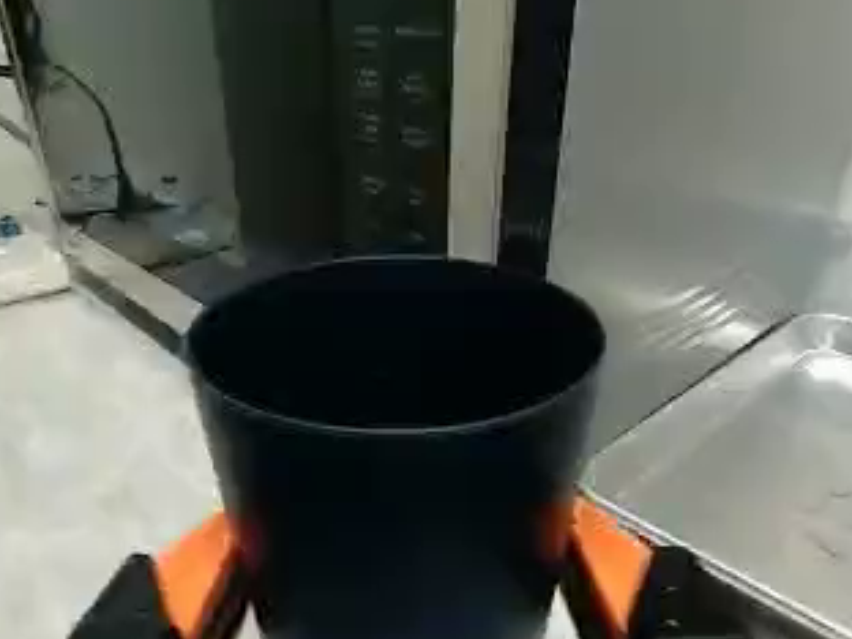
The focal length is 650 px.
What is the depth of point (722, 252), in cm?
34.0
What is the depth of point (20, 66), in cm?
50.6
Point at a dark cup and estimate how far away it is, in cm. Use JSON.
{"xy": [391, 400], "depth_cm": 18.7}
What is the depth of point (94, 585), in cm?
29.3
